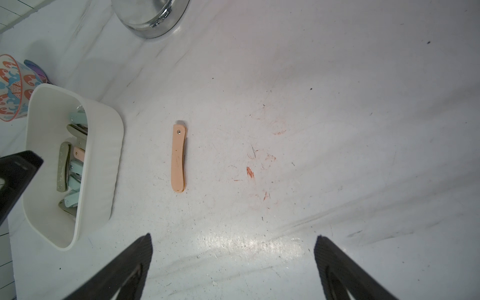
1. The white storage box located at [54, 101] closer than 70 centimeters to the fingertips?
Yep.
